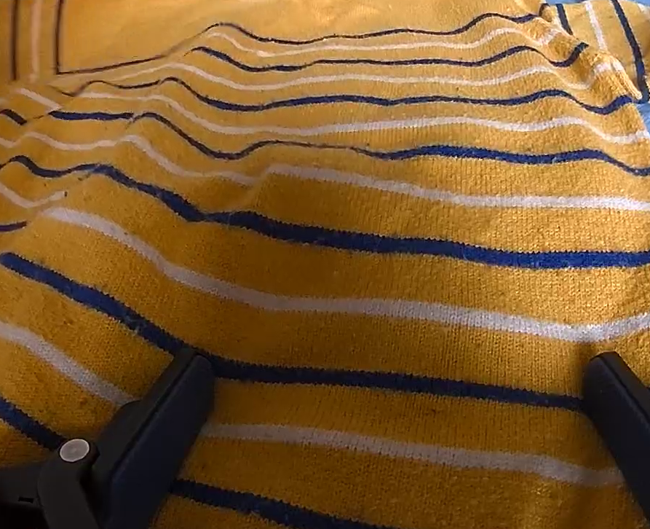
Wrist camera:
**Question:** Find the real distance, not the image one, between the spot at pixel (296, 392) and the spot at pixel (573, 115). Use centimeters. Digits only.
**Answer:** 14.0

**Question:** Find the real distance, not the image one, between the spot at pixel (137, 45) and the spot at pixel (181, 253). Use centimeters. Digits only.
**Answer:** 24.7

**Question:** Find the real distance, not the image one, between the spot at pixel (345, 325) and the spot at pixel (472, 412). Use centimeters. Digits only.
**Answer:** 3.9

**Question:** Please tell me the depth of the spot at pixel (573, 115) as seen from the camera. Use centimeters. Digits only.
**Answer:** 14.5

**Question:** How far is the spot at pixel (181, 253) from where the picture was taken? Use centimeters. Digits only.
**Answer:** 13.0

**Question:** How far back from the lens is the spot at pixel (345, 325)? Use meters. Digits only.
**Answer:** 0.114

